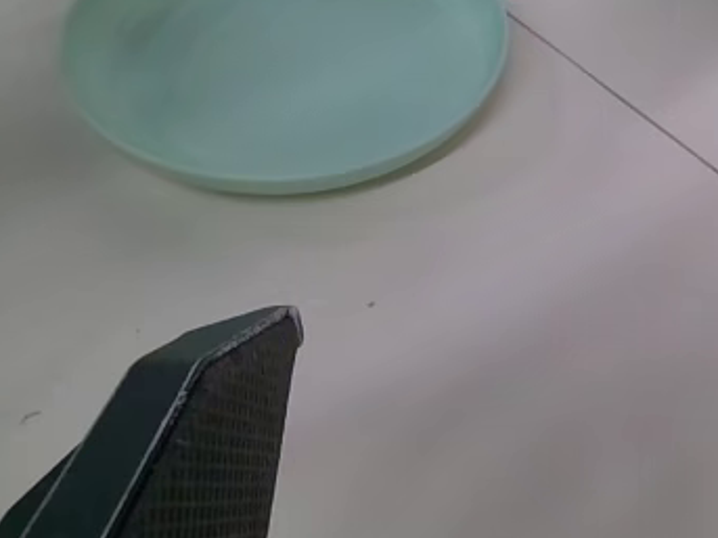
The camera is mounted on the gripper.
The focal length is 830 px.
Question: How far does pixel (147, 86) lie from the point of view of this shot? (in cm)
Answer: approximately 36.9 cm

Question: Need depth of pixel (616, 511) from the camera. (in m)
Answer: approximately 0.244 m

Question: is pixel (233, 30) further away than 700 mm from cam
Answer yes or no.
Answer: no

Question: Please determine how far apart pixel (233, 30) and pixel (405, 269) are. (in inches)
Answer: approximately 6.4 in

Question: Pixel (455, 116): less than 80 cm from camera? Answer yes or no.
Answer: yes

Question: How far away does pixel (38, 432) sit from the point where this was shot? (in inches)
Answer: approximately 10.7 in

